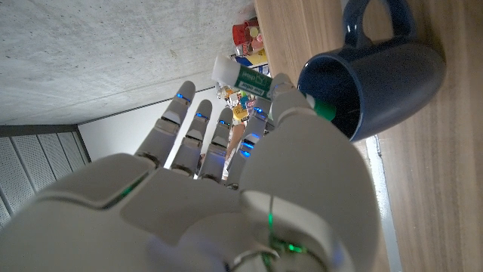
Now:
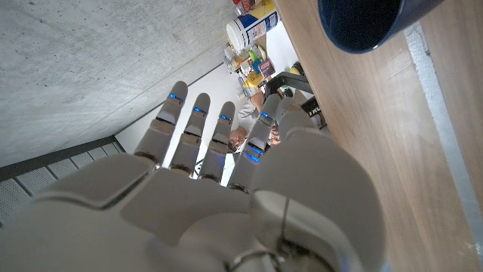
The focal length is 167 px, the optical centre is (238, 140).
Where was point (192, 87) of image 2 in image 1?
hidden
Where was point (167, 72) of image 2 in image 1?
[156, 81]
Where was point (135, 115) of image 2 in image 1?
[108, 110]
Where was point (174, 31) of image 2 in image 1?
[172, 48]
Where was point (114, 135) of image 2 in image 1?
[77, 125]
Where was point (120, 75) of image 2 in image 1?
[102, 70]
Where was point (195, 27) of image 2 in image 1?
[194, 51]
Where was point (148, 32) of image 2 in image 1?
[145, 41]
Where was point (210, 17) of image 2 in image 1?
[211, 46]
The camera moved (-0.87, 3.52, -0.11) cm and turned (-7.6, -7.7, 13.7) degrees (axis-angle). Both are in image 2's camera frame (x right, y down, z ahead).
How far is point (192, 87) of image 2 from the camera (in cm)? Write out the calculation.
Same point in image 1: hidden, so can't triangulate
Depth ≈ 214.8 cm
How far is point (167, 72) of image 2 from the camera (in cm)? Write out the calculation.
Same point in image 1: (156, 81)
Lens distortion: small, but non-square pixels can throw off triangulation
Depth ≈ 127.0 cm
